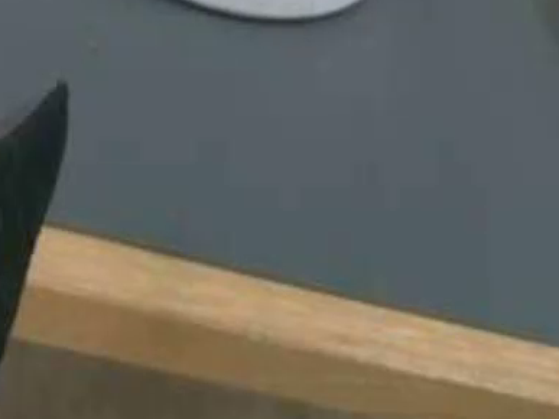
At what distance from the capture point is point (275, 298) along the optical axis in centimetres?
23.6

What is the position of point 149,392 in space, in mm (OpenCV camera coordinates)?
(-199, 208, 1106)

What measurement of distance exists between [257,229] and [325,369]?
0.043 m

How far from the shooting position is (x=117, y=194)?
24.0cm

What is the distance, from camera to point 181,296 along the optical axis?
227mm

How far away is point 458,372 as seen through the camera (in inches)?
9.47

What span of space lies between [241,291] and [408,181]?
0.281 ft

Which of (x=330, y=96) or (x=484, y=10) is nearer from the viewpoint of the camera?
(x=330, y=96)

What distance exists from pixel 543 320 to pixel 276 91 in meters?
0.122

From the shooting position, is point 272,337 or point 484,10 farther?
point 484,10

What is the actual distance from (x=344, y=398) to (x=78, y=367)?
0.927 m

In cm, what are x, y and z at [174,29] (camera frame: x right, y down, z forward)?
(-4.5, -5.8, 29.8)

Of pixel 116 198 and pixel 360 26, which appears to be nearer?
pixel 116 198

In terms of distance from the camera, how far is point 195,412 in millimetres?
1106

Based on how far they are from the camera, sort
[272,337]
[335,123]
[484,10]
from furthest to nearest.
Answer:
[484,10]
[335,123]
[272,337]

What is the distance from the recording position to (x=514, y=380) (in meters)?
0.244

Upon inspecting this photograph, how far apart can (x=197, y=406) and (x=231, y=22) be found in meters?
0.855

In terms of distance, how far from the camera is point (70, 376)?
1085 mm

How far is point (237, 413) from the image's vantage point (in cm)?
112.1

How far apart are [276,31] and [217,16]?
2.7 centimetres

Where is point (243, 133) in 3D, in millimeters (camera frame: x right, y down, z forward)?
(-14, -22, 273)

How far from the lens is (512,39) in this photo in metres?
0.372

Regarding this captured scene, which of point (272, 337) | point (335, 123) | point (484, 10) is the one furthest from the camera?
point (484, 10)
